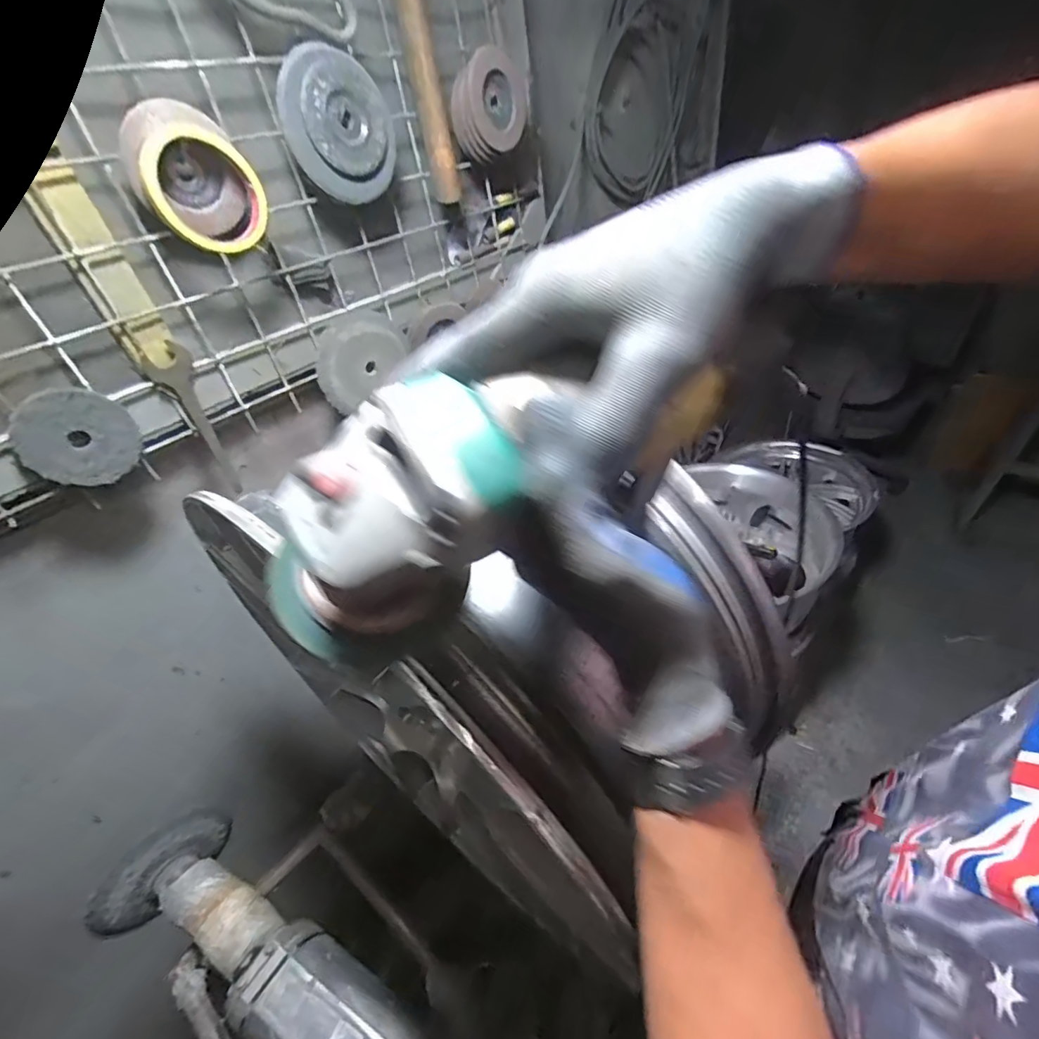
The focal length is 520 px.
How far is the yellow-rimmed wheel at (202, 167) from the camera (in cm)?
45.0
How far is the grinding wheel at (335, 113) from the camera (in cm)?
51.9
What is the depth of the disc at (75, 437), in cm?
45.8
